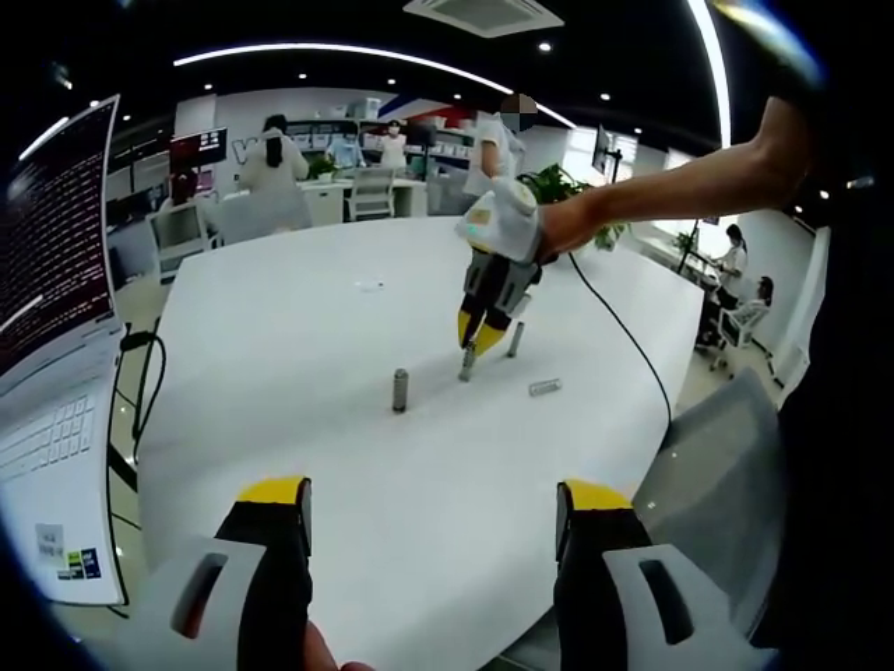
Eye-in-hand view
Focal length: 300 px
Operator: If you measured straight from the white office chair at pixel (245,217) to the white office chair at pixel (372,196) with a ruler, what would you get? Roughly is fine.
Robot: 2127 mm
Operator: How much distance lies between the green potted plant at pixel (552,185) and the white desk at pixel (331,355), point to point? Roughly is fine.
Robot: 823 mm
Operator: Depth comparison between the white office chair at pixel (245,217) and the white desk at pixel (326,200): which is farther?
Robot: the white desk
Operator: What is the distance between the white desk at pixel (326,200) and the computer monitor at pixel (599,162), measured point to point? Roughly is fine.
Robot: 2489 mm
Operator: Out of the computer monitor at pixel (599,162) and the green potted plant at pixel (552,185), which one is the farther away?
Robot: the computer monitor
